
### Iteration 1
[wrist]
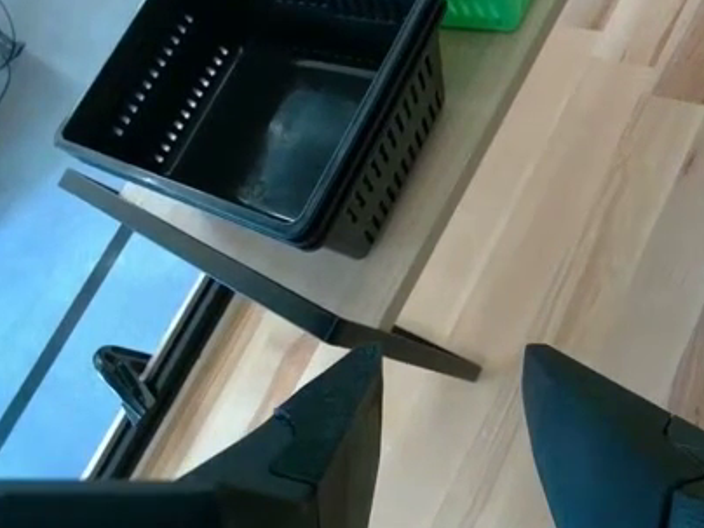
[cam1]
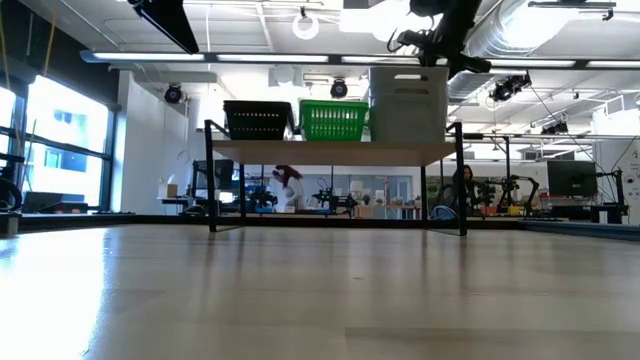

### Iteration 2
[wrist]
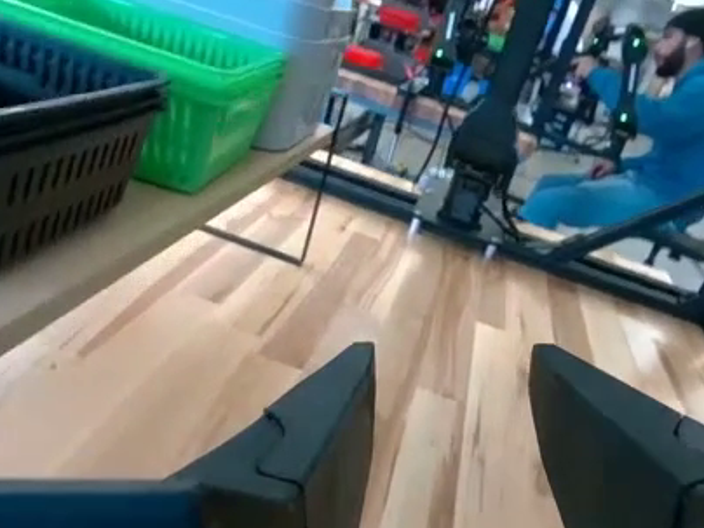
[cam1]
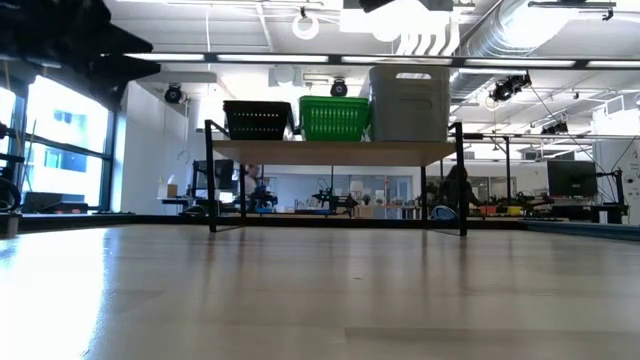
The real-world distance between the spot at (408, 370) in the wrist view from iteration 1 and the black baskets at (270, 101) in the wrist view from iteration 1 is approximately 0.196m.
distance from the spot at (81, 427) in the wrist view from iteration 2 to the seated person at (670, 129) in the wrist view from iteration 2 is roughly 2.073m
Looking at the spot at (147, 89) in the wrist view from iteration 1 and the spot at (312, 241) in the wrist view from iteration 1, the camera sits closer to the spot at (312, 241) in the wrist view from iteration 1.
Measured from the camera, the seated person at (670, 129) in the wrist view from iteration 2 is 1.879m away.
